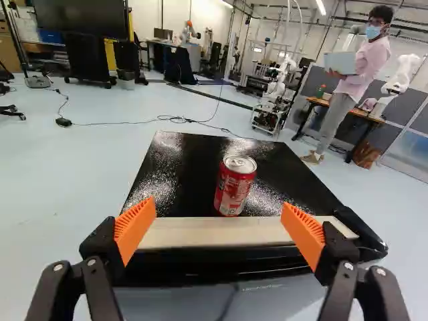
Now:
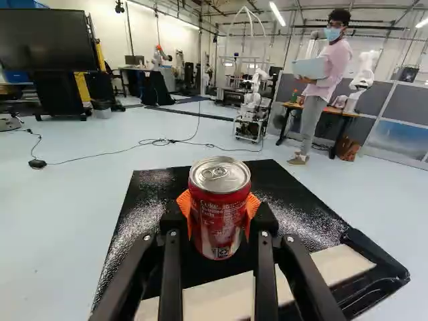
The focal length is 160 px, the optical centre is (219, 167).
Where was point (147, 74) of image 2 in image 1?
[173, 50]
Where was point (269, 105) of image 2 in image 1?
[293, 98]
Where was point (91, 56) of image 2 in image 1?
[122, 24]
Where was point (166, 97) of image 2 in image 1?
[189, 76]
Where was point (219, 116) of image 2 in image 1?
[238, 102]
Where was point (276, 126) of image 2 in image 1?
[295, 120]
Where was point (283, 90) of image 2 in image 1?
[310, 84]
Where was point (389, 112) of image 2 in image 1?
[417, 124]
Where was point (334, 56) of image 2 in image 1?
[370, 54]
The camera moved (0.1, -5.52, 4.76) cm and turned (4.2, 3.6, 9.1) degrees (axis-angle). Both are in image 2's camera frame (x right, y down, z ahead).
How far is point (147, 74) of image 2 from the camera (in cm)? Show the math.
Match in image 1: (173, 50)
Lens distortion: small
With the camera's turn undone = (173, 50) rotated by (-4.2, -3.6, -9.1) degrees = (148, 74)
Parallax in x = 148 − 147 = 1 px, too small to triangulate
Depth by eye ≈ 553.7 cm
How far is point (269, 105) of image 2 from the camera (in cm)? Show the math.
Match in image 1: (293, 98)
Lens distortion: small
With the camera's turn undone = (293, 98) rotated by (-4.2, -3.6, -9.1) degrees = (269, 104)
Parallax in y = 104 − 105 = -1 px, too small to triangulate
Depth by eye ≈ 303.5 cm
